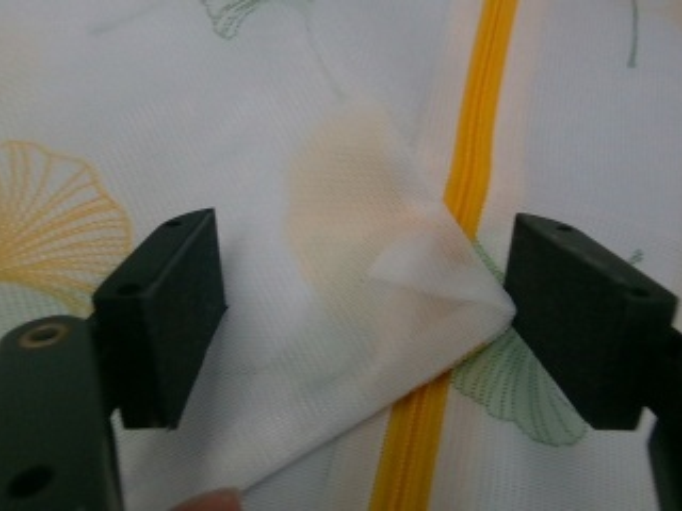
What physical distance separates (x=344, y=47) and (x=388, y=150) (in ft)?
0.116

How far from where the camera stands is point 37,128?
11.0 cm

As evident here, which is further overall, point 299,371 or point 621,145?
point 621,145

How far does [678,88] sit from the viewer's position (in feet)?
0.451

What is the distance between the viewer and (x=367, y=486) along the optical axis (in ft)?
0.288

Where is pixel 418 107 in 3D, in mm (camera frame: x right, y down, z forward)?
(21, -39, 124)

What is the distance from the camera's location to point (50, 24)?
123 mm

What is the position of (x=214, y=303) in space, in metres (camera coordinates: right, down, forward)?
(-0.024, 0.009, 0.085)

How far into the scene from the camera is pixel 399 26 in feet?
0.441

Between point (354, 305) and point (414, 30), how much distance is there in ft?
0.280

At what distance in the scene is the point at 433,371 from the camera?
96 mm

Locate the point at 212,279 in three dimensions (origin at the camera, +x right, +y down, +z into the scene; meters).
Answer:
(-0.024, 0.004, 0.084)

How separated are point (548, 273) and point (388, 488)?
0.164 ft

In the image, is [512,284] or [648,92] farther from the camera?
[648,92]

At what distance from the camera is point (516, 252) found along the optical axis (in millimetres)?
93

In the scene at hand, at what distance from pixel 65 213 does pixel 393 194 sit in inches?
2.94

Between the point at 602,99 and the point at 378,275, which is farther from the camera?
the point at 602,99

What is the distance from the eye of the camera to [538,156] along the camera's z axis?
12.2 centimetres

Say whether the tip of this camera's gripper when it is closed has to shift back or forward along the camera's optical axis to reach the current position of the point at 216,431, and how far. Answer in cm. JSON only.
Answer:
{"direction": "back", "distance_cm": 1.9}

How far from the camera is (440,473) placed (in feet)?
0.293

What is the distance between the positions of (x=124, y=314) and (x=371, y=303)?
0.053 m

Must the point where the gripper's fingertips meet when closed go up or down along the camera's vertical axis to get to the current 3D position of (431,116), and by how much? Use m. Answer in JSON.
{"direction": "up", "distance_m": 0.032}

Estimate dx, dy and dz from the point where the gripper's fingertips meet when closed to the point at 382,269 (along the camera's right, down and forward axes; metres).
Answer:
(0.007, 0.008, -0.004)

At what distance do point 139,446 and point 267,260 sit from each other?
0.145ft

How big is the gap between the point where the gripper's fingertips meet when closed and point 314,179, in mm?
17
